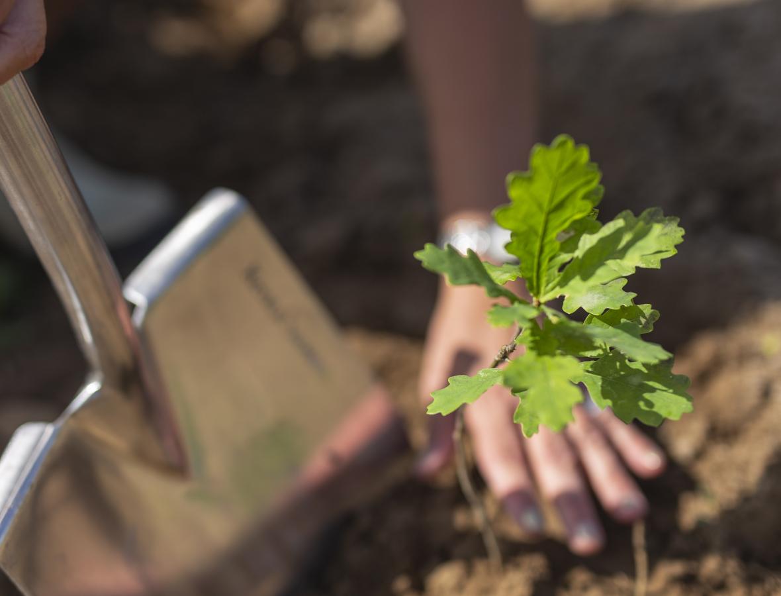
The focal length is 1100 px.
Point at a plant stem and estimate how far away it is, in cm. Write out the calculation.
Position in the image: (464, 470)
Endpoints: (490, 564), (519, 327)
Apparent span = sqrt((519 - 490)^2 + (564 - 327)^2) = 239 px
Physical span: about 13.6 cm
Depth = focal length * physical span / apparent span = 1100 * 13.6 / 239 = 62.6 cm
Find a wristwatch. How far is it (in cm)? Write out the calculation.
Position in the image: (478, 239)
Endpoints: (442, 230), (517, 259)
Apparent span = sqrt((517 - 442)^2 + (259 - 230)^2) = 80 px
Physical span: about 5.8 cm
Depth = focal length * physical span / apparent span = 1100 * 5.8 / 80 = 79.8 cm
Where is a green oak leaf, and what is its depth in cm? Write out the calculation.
Position in the image: (548, 205)
Endpoints: (526, 287), (572, 140)
Apparent span = sqrt((572 - 526)^2 + (287 - 140)^2) = 154 px
Physical span: about 6.7 cm
Depth = focal length * physical span / apparent span = 1100 * 6.7 / 154 = 47.9 cm
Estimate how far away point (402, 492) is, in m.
0.745
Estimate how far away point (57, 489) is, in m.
0.608
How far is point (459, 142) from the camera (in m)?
0.819
